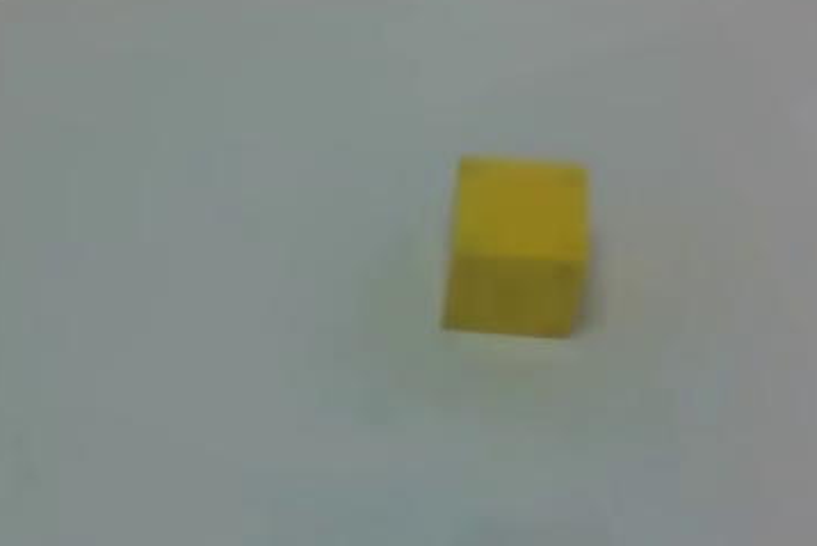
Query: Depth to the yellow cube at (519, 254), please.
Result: The depth is 40.7cm.
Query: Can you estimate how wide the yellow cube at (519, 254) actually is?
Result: The yellow cube at (519, 254): about 3.9cm.
